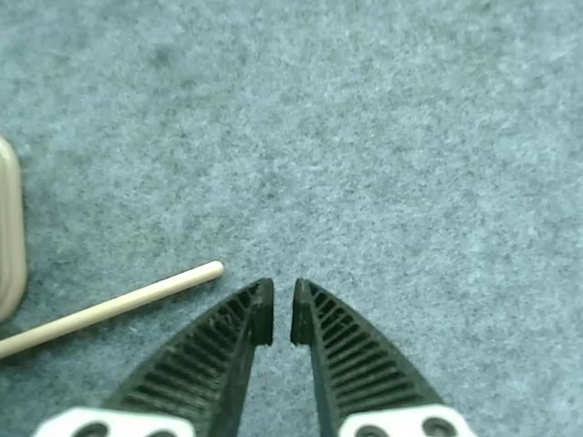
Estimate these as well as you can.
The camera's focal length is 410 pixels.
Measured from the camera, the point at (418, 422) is 0.072m away.
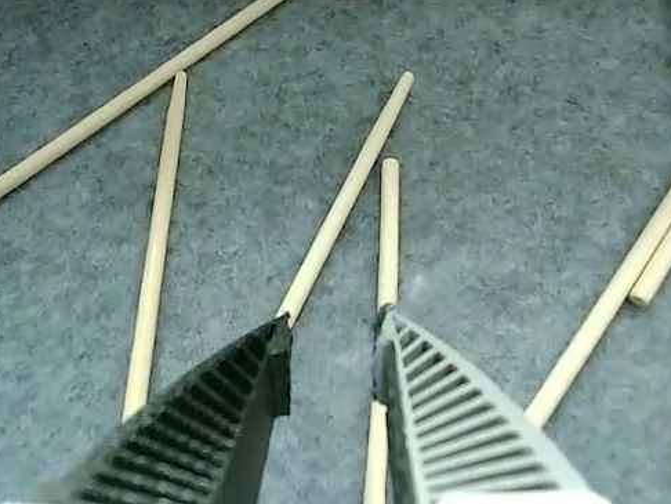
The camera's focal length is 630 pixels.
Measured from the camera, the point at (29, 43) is 0.213m away.
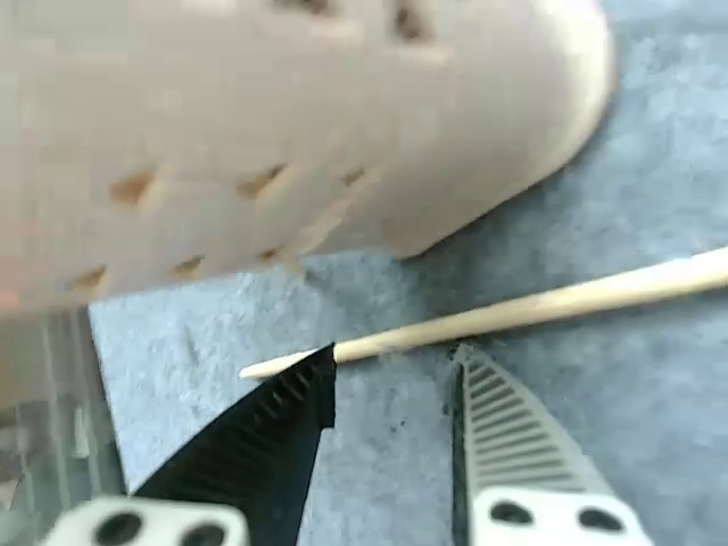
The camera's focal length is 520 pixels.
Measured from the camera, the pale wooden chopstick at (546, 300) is 0.115m away.
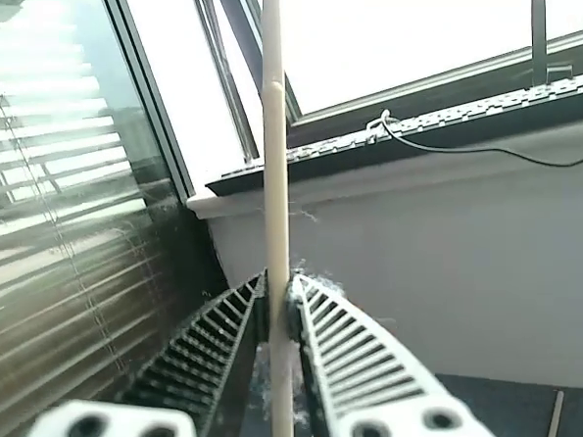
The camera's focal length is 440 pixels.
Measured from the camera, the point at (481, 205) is 0.453m away.
